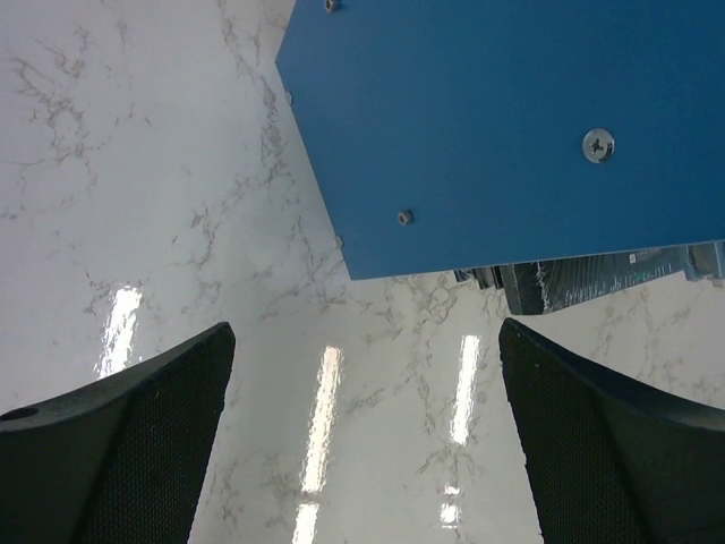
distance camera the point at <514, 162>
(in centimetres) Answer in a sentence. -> Looking through the camera, the point at <514, 162> is about 17.5 cm away.
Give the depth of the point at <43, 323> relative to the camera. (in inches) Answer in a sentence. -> The camera sees the point at <43, 323> at a depth of 12.1 in.
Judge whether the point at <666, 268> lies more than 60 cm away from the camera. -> no
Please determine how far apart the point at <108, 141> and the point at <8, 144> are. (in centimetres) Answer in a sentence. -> Going straight from the point at <108, 141> to the point at <8, 144> covers 6.1 cm.
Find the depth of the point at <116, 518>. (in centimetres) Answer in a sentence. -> From the viewpoint of this photo, the point at <116, 518> is 8.1 cm away.
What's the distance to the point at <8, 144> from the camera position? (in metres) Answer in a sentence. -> From where the picture was taken, the point at <8, 144> is about 0.306 m away.
